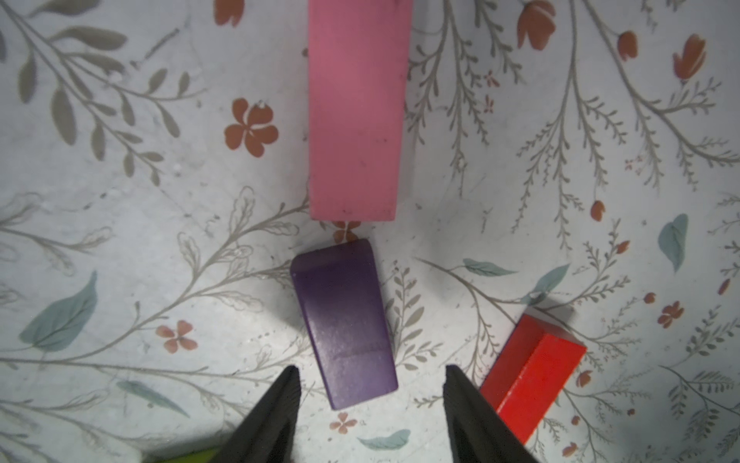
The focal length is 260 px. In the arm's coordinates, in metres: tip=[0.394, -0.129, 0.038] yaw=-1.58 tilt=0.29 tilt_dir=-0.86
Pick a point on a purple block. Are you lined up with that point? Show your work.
Purple block: at (344, 320)
Going straight down, the gripper lands at: (366, 367)
Offset right in the picture ≈ -0.007 m
Offset up in the picture ≈ 0.020 m
Picture right, in the arm's axes = (cos(yaw), sin(yaw)) = (cos(-1.58), sin(-1.58)) = (-0.009, -1.000)
Picture up, in the arm's axes = (-sin(yaw), cos(yaw)) = (1.000, -0.009)
Move = offset right × picture right + offset up × picture up = -0.007 × (-0.009, -1.000) + 0.020 × (1.000, -0.009) = (0.020, 0.007) m
Target = tip + move = (0.394, -0.129) + (0.020, 0.007) = (0.414, -0.122) m
Length of the move = √(0.020² + 0.007²) = 0.021 m
Lined up (within 0.02 m)? 0.021 ≥ 0.02, so no
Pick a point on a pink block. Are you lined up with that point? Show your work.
Pink block: at (356, 112)
Going straight down, the gripper lands at: (366, 367)
Offset right in the picture ≈ -0.002 m
Offset up in the picture ≈ 0.085 m
Picture right, in the arm's axes = (cos(yaw), sin(yaw)) = (cos(-1.58), sin(-1.58)) = (-0.009, -1.000)
Picture up, in the arm's axes = (-sin(yaw), cos(yaw)) = (1.000, -0.009)
Move = offset right × picture right + offset up × picture up = -0.002 × (-0.009, -1.000) + 0.085 × (1.000, -0.009) = (0.085, 0.001) m
Target = tip + move = (0.394, -0.129) + (0.085, 0.001) = (0.479, -0.128) m
Length of the move = √(0.085² + 0.001²) = 0.085 m
Lined up (within 0.02 m)? 0.085 ≥ 0.02, so no
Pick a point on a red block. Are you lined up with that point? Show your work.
Red block: at (532, 373)
Going straight down, the gripper lands at: (366, 367)
Offset right in the picture ≈ 0.078 m
Offset up in the picture ≈ -0.018 m
Picture right, in the arm's axes = (cos(yaw), sin(yaw)) = (cos(-1.58), sin(-1.58)) = (-0.009, -1.000)
Picture up, in the arm's axes = (-sin(yaw), cos(yaw)) = (1.000, -0.009)
Move = offset right × picture right + offset up × picture up = 0.078 × (-0.009, -1.000) + (-0.018) × (1.000, -0.009) = (-0.019, -0.078) m
Target = tip + move = (0.394, -0.129) + (-0.019, -0.078) = (0.375, -0.207) m
Length of the move = √((-0.019)² + (-0.078)²) = 0.080 m
Lined up (within 0.02 m)? 0.080 ≥ 0.02, so no
